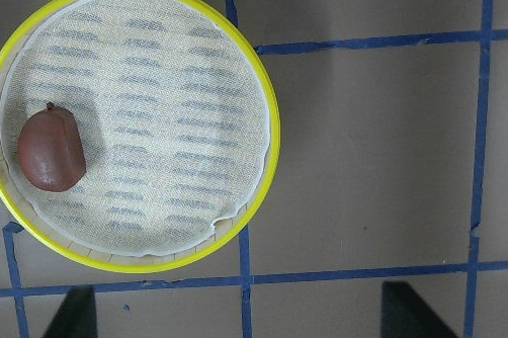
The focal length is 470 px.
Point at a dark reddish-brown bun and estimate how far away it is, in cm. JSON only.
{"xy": [52, 150], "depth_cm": 34.9}
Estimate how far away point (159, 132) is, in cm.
37.6
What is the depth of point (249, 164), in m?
0.374
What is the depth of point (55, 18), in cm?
35.2
